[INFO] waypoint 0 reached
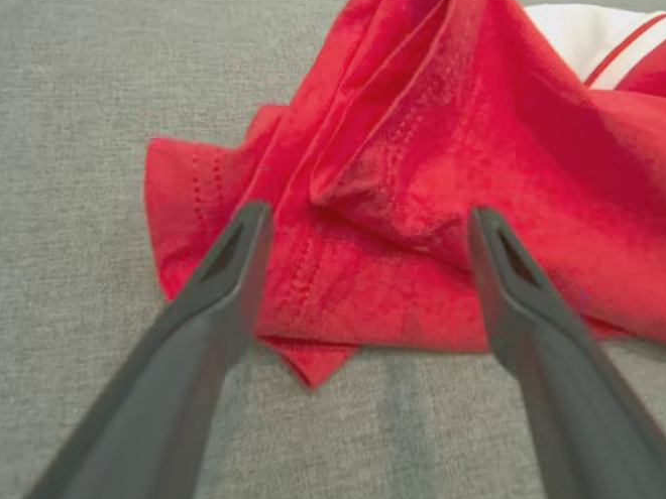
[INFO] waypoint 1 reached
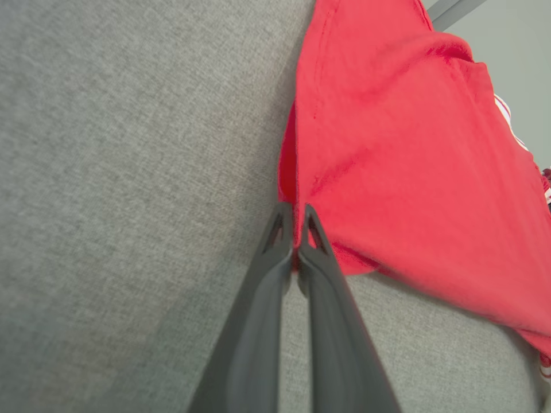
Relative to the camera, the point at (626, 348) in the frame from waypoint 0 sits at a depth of 0.151 m.
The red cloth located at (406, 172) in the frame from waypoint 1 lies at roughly 0.159 m from the camera.
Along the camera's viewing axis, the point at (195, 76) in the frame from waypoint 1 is 0.102 m out.
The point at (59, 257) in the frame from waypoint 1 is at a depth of 0.075 m.
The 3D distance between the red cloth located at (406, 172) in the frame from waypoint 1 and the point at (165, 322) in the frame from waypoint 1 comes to 0.141 m.
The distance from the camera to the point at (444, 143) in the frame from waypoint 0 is 0.132 m.
